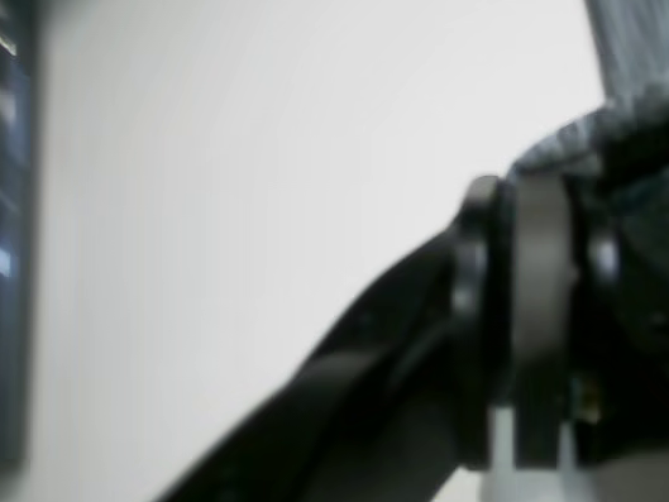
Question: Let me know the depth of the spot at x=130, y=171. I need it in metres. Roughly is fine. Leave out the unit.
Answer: 0.33

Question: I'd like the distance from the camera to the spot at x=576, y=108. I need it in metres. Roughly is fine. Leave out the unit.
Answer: 0.16

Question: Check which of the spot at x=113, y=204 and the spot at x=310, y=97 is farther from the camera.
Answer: spot at x=113, y=204

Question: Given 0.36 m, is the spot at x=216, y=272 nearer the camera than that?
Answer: yes

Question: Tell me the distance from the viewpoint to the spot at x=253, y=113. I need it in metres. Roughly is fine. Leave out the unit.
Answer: 0.27

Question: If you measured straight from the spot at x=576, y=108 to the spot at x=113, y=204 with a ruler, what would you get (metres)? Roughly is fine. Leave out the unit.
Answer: 0.24

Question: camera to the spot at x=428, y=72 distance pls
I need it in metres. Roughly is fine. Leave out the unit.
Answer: 0.20

